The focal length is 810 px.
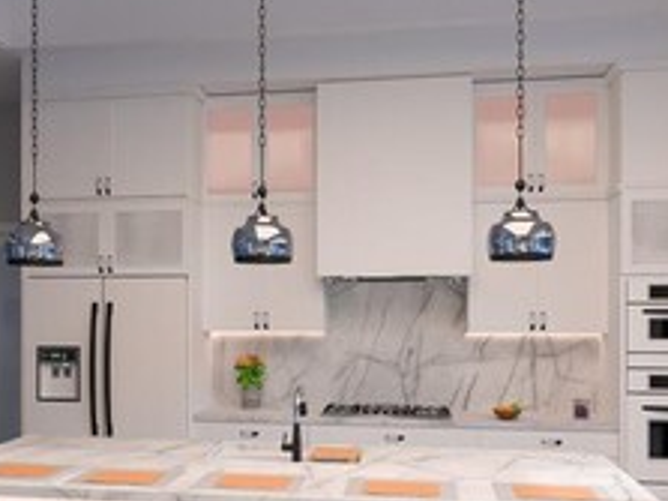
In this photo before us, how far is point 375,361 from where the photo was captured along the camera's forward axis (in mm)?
5705

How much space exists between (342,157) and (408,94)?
582mm

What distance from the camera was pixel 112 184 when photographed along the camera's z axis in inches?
215

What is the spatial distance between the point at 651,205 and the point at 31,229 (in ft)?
12.0

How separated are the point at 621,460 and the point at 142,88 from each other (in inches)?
154

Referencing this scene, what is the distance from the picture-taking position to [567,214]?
5403 mm

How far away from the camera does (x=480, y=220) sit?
17.8ft

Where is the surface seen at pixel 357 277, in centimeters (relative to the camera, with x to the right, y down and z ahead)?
(14, 19, 544)

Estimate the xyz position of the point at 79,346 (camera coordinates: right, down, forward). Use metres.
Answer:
(-1.77, 0.67, 5.41)

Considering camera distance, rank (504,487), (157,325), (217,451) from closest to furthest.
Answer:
(504,487), (217,451), (157,325)

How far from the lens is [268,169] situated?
5.67 meters

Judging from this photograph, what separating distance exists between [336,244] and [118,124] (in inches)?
67.4

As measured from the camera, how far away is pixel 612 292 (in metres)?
5.25

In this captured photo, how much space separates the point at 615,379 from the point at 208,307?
106 inches

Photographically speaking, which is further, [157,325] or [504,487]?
[157,325]

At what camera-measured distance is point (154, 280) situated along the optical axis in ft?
17.7

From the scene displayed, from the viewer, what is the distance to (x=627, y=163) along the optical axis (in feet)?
17.0

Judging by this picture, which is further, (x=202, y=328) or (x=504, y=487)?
(x=202, y=328)

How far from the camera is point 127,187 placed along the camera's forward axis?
17.9 feet

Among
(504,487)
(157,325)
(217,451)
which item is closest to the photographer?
(504,487)

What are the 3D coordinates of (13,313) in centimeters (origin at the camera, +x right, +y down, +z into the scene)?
(-272, 54, 660)

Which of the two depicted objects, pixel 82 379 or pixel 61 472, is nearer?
pixel 61 472

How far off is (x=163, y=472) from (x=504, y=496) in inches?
54.0
